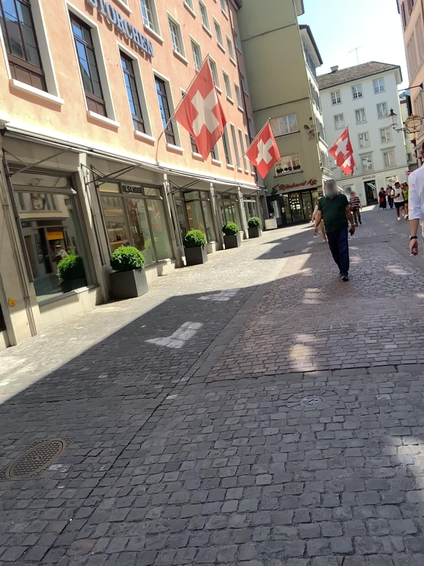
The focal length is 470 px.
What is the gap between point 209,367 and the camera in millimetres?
4441

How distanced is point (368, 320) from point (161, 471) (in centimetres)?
296

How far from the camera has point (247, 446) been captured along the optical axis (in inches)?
109

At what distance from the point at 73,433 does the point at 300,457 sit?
5.78 ft

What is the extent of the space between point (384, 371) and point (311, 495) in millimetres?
1595

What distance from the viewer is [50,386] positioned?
4.59 metres

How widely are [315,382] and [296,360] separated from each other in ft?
1.97

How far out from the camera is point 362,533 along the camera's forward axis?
1.89 metres

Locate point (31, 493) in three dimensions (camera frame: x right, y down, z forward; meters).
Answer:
(-1.06, 1.23, 2.74)

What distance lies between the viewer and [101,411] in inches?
149

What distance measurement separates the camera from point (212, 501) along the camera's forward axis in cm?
230

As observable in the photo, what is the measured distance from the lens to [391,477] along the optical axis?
222 centimetres

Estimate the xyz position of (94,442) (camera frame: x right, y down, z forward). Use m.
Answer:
(-0.81, 1.10, 3.25)

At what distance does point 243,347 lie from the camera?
4.88m

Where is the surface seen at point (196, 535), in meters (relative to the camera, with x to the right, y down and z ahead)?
(-0.07, 1.12, 2.08)

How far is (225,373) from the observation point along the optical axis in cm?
417
